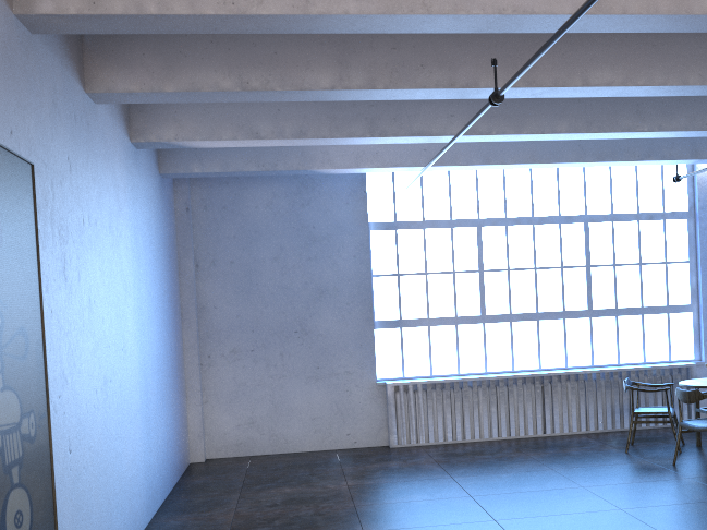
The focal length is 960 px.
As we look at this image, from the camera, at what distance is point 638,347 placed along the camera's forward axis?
43.4 feet

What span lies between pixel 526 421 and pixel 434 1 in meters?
8.19

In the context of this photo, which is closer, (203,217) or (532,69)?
(532,69)

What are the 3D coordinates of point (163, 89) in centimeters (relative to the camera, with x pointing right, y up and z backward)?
(-137, 126, -734)

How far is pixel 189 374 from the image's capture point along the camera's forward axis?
40.9 feet

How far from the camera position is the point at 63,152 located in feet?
21.1

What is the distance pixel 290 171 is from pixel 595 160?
3.65 meters

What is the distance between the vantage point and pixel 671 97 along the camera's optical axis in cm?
965

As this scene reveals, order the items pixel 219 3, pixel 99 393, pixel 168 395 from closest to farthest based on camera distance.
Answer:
pixel 219 3
pixel 99 393
pixel 168 395

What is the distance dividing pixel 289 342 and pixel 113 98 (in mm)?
5838

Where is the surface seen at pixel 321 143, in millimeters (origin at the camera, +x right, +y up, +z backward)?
(-300, 1179, -9651)

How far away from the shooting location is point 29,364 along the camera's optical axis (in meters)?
5.20

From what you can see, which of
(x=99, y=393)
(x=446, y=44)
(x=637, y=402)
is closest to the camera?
(x=99, y=393)

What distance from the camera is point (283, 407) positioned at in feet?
41.9

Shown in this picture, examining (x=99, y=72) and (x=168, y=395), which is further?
(x=168, y=395)

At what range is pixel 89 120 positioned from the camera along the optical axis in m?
7.39

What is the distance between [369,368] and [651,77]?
6.37 m

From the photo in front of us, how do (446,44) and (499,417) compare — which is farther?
(499,417)

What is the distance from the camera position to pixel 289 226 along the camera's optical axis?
508 inches

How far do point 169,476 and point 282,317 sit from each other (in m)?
3.09

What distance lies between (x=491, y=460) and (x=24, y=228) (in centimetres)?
702

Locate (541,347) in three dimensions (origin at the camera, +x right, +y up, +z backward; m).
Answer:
(2.60, -1.13, -13.15)

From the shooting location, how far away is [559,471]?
32.7 ft
